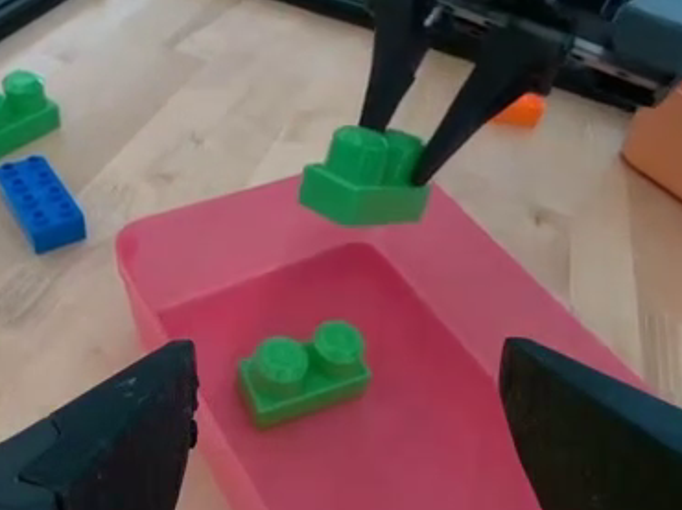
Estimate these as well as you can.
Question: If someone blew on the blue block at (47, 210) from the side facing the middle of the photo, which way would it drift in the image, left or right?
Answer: left

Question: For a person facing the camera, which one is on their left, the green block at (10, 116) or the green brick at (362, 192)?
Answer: the green brick

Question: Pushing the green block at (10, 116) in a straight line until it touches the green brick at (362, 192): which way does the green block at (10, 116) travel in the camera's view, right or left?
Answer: right

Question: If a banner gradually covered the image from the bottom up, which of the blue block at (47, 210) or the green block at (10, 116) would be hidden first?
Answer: the blue block

